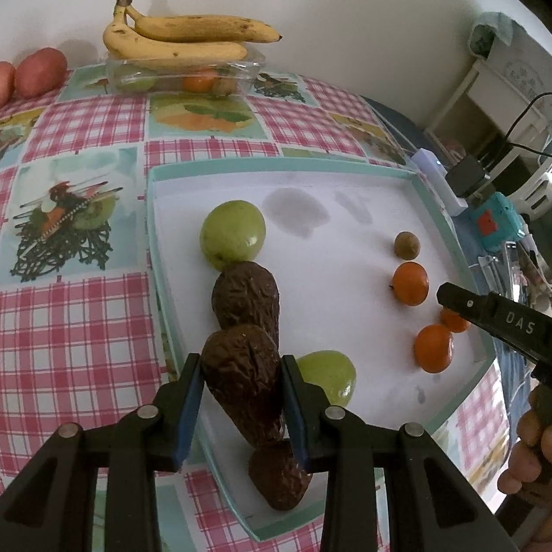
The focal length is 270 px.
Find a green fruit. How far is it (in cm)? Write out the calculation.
Location: (234, 232)
Opposite edges: (200, 244), (264, 222)
Span in the image = √((264 − 200)² + (244 − 222)²) = 68 px
Actual span ≈ 4.1 cm
Distance = focal length × actual span / span in the image = 270 × 4.1 / 68 = 16.3 cm
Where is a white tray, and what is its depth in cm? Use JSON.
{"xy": [331, 271], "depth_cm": 19.5}
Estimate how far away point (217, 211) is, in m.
0.155
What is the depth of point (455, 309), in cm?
15.5
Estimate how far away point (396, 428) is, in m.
0.161
